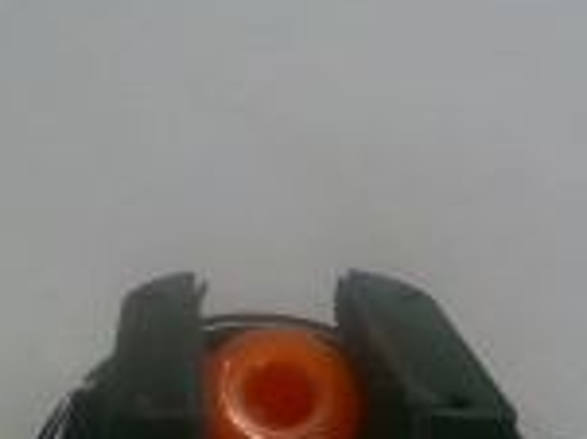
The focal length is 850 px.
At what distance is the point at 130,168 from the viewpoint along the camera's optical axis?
17.6 centimetres

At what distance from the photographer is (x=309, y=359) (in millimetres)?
91

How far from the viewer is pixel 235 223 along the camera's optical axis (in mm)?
169

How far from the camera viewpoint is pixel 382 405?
82mm

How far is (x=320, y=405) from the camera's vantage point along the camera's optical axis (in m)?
0.09

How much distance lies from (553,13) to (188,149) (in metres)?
0.10

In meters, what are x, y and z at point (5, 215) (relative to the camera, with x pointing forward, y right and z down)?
(0.165, -0.058, -0.001)

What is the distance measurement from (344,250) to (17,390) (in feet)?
0.22

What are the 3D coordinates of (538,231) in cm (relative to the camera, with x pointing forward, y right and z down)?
(17.4, 4.8, 0.3)

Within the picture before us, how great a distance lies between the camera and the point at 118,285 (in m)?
0.16

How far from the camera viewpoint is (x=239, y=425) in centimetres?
8.7

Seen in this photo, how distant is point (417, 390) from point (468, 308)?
0.281 ft

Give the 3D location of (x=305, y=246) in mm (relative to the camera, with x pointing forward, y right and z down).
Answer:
(166, 2, 6)

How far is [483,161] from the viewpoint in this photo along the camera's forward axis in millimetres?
186

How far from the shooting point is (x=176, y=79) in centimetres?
19.5

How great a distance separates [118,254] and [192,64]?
0.193 feet

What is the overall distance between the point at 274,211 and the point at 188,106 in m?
0.04

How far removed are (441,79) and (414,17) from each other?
0.94 inches
